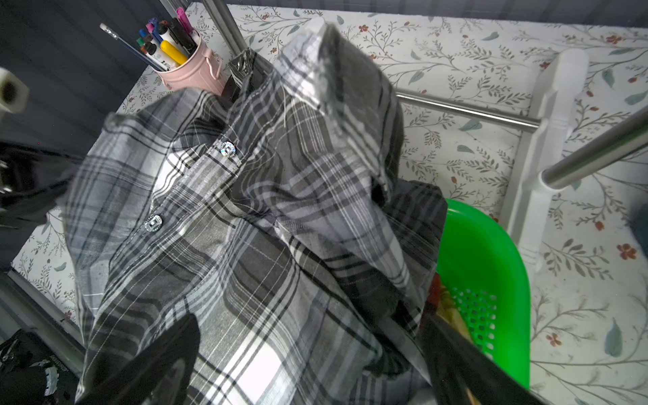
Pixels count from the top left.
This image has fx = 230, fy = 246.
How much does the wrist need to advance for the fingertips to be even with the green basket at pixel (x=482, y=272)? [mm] About 100 mm
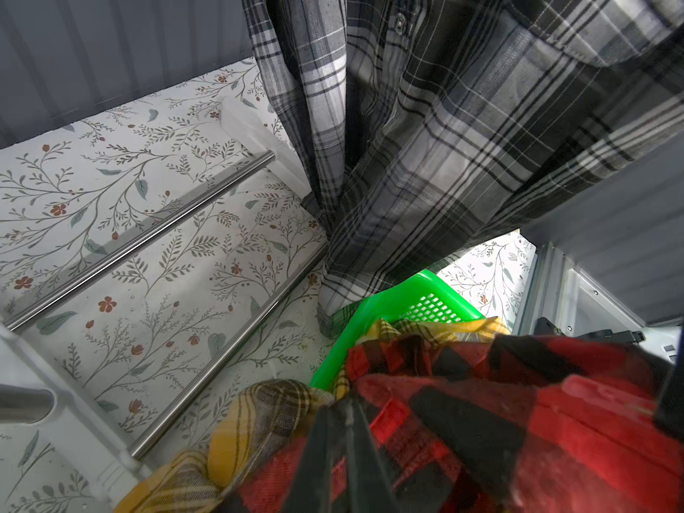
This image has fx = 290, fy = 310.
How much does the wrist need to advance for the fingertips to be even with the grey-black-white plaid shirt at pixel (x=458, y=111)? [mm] About 144 mm
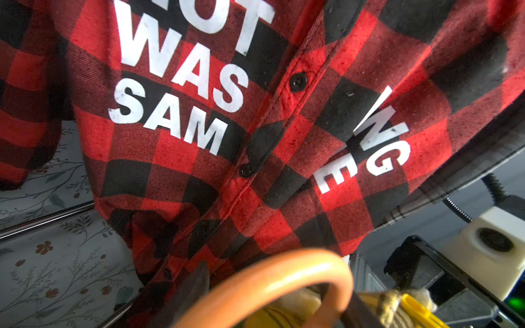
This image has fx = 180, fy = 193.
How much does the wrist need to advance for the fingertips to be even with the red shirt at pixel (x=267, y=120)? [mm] About 92 mm
